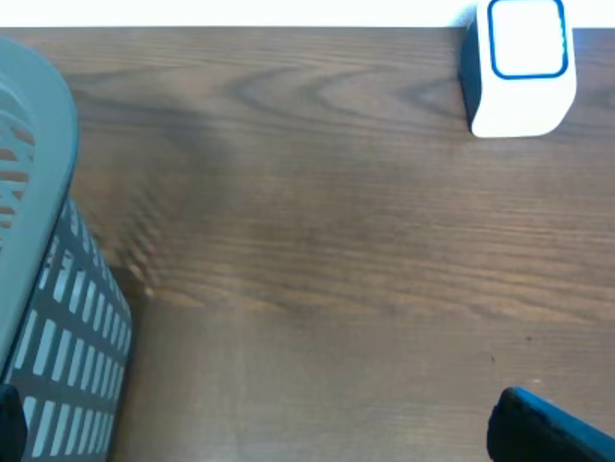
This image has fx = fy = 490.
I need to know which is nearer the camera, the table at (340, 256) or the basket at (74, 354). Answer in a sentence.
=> That's the basket.
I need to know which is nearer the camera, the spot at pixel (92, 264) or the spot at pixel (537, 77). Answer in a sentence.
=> That's the spot at pixel (92, 264).
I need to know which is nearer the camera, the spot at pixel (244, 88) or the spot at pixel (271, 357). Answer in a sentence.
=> That's the spot at pixel (271, 357).
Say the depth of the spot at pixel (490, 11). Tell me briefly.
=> Looks like 497 mm.
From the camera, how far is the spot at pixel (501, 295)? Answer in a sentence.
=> It's 467 mm away.
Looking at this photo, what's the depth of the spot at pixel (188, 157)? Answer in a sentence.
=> It's roughly 517 mm from the lens.
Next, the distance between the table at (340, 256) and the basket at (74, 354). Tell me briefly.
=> Close to 270 mm.
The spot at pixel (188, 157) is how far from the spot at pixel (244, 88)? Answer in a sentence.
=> I get 108 mm.
